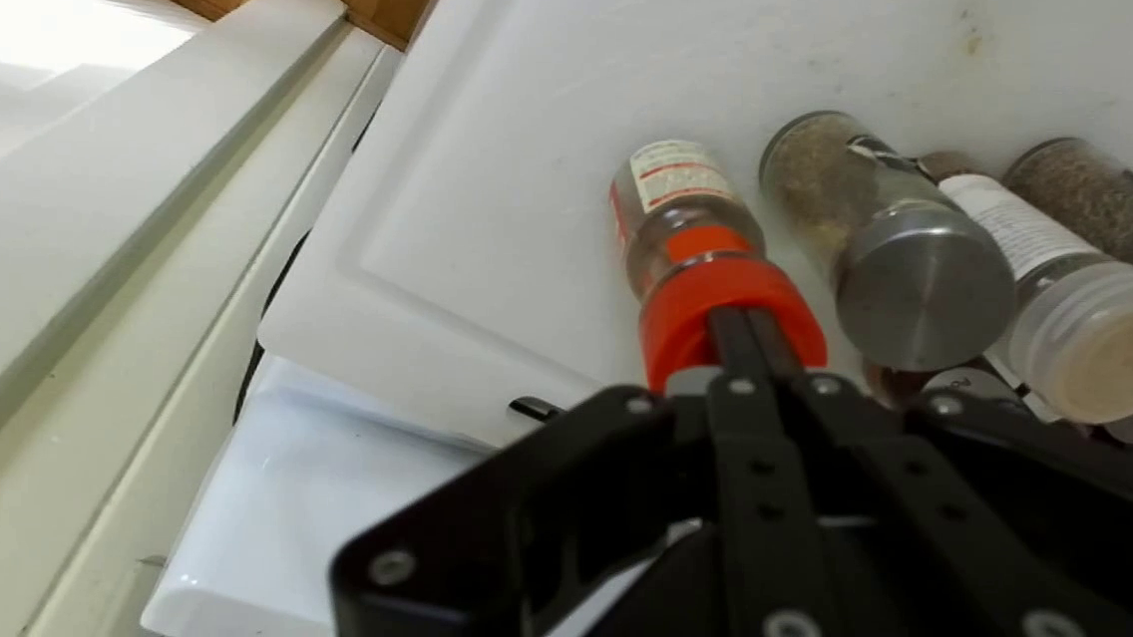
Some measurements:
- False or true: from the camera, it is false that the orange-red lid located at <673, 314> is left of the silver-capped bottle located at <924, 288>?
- false
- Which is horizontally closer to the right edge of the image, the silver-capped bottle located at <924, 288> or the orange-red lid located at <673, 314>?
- the silver-capped bottle
